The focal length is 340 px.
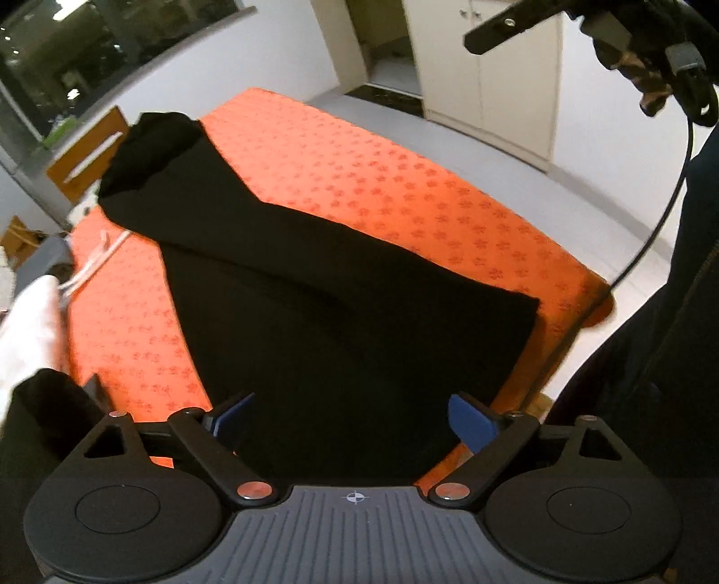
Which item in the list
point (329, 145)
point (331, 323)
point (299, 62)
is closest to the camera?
point (331, 323)

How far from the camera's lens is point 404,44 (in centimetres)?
235.2

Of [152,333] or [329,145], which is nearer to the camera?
[152,333]

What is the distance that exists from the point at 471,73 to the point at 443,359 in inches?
61.39

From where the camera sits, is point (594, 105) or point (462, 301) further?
point (594, 105)

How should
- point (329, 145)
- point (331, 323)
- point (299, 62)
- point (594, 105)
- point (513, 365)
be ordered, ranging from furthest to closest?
1. point (299, 62)
2. point (594, 105)
3. point (329, 145)
4. point (331, 323)
5. point (513, 365)

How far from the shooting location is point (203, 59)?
1.39 meters

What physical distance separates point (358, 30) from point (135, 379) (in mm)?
3165

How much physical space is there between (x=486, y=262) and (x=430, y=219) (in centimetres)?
7.0

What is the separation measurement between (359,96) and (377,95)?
5.40 inches

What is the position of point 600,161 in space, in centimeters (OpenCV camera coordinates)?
(98.5, -60.5, 99.6)

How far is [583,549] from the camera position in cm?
3.6

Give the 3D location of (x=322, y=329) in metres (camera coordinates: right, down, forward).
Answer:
(-0.026, 0.014, 0.261)

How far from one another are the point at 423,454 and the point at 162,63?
2.13 meters

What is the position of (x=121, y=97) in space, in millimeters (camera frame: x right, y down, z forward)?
(-1299, -1183, 1231)

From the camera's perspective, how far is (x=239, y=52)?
4.876ft

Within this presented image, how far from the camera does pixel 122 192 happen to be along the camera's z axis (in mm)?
497

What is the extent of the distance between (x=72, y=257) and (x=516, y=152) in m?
1.75

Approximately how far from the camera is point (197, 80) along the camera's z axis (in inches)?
57.41

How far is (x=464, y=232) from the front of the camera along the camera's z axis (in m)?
0.29

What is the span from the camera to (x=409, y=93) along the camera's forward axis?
192.4cm

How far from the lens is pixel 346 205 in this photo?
34.0 cm

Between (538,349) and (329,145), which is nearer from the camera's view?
(538,349)
